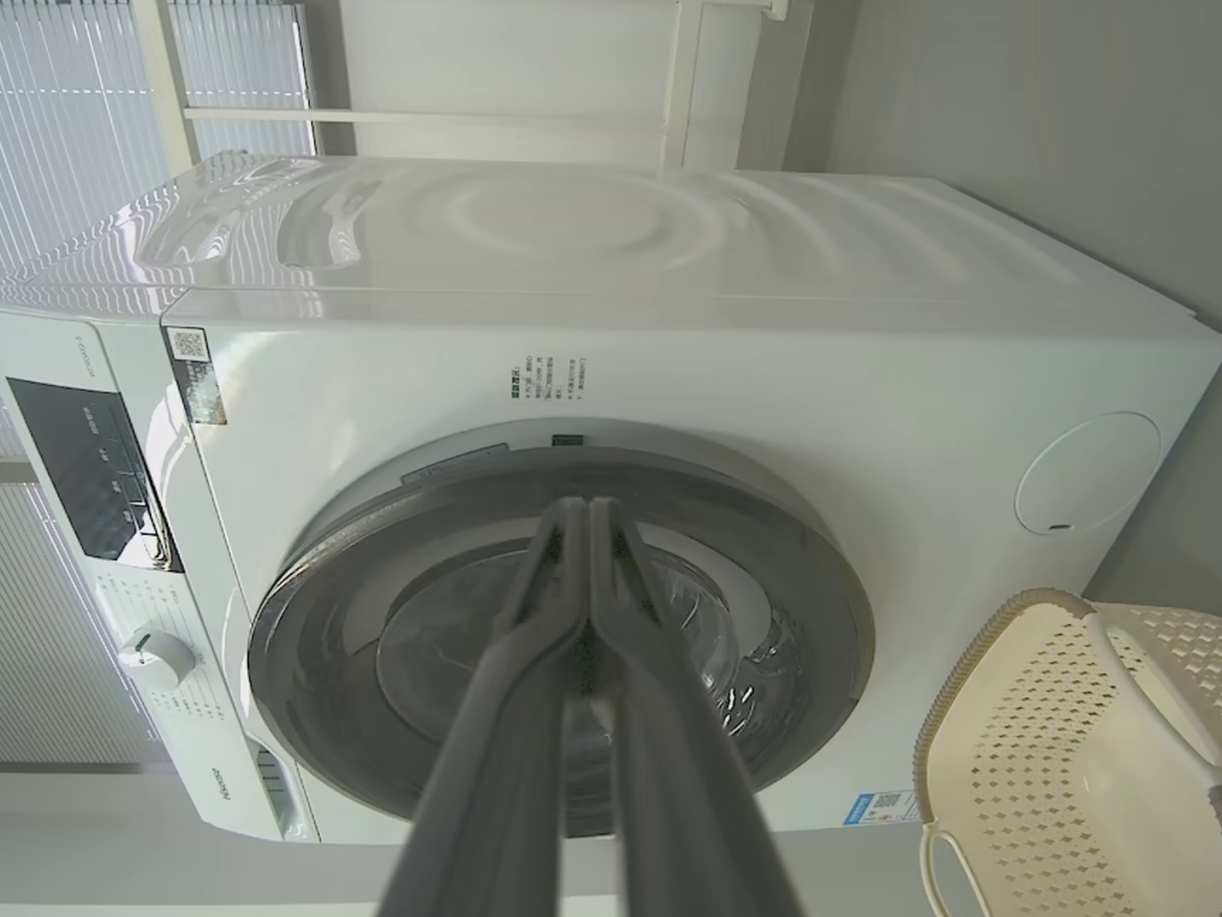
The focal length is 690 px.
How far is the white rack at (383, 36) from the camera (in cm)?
95.8
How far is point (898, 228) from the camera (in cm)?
57.7
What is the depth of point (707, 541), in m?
0.42
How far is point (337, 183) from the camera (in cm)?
62.8
